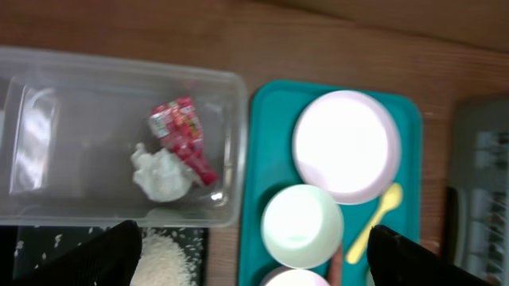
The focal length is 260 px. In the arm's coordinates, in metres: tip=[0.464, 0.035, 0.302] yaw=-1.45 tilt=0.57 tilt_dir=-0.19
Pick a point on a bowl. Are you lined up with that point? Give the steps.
Bowl: at (303, 226)
Spot straight below the gripper: (216, 180)
Offset right in the picture ≈ 0.136 m
Offset up in the picture ≈ -0.070 m
Picture right, in the arm's axes = (cos(yaw), sin(yaw)) = (cos(-1.45), sin(-1.45)) = (0.121, -0.993)
Picture up, in the arm's axes = (-sin(yaw), cos(yaw)) = (0.993, 0.121)
Move = offset right * picture right + offset up * picture up = 0.136 * (0.121, -0.993) + (-0.070) * (0.993, 0.121) = (-0.053, -0.144) m
Target = tip + move = (0.464, 0.035) + (-0.053, -0.144) = (0.411, -0.109) m
Length of the move = sqrt((-0.053)^2 + (-0.144)^2) = 0.153 m
Lined up (within 0.02 m)? 0.153 >= 0.02, so no
